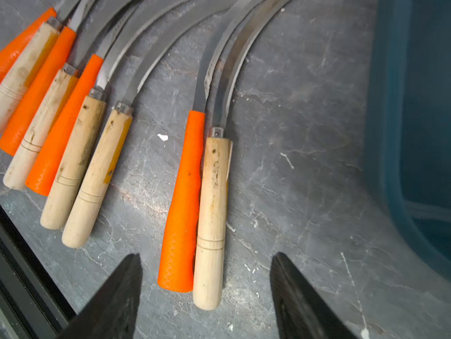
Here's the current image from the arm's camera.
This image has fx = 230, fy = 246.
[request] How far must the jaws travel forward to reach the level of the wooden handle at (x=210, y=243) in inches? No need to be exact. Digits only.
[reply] 3
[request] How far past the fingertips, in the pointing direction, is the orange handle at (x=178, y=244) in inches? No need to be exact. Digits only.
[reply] 3
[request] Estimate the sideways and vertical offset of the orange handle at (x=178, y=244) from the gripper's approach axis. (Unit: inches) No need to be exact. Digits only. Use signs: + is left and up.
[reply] 1, -3
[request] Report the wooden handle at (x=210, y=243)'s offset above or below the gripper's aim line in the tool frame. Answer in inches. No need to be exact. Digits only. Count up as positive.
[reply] -3
